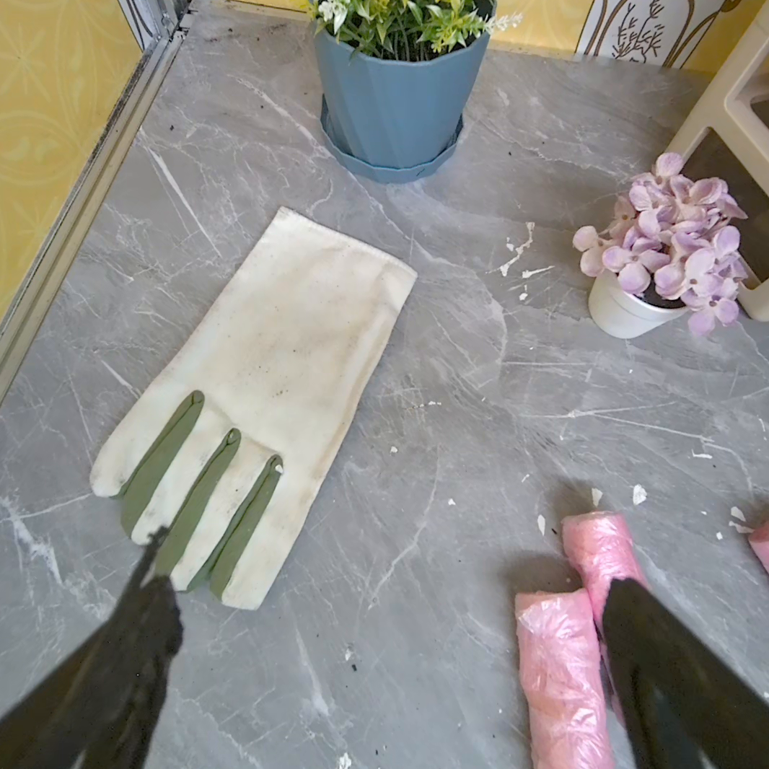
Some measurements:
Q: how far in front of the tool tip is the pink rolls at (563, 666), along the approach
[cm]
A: roughly 9.2 centimetres
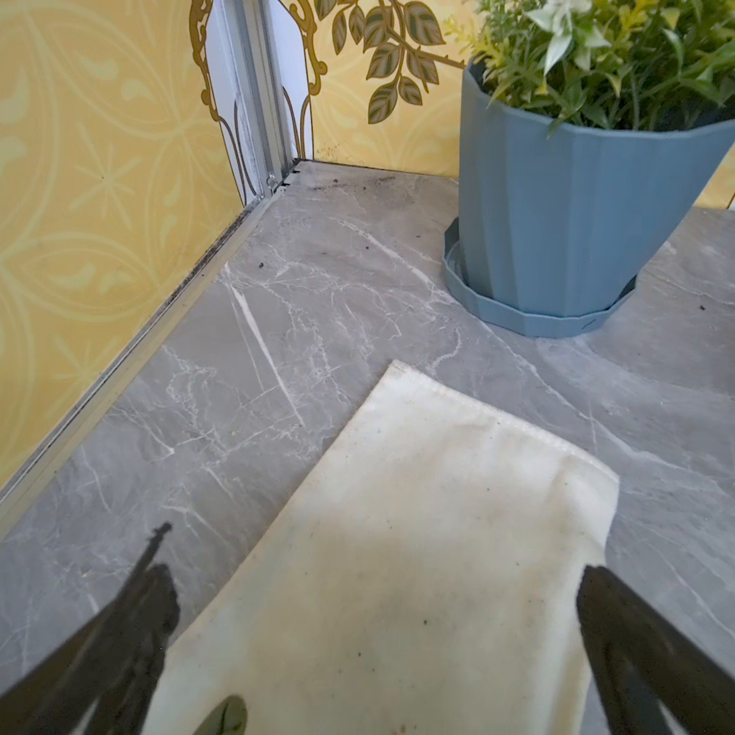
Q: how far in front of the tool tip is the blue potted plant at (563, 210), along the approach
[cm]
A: roughly 14.1 centimetres
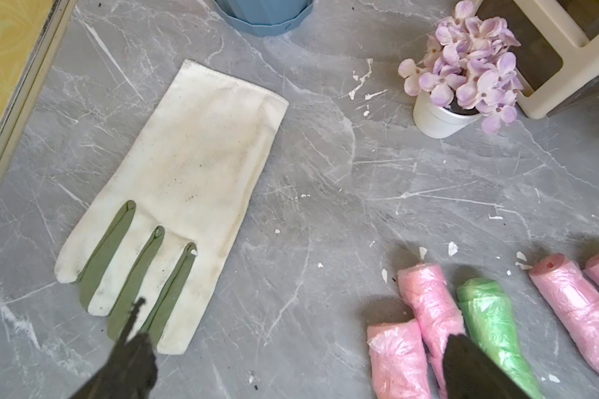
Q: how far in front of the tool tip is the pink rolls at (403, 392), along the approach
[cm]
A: roughly 9.0 centimetres
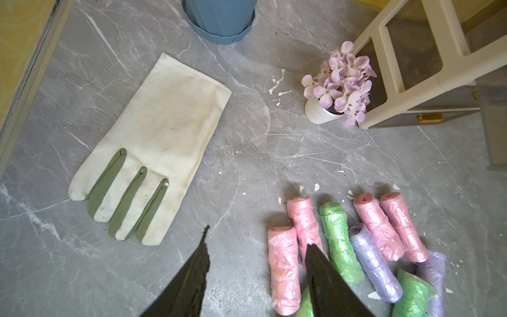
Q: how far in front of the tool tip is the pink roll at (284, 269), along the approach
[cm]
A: roughly 8.8 centimetres
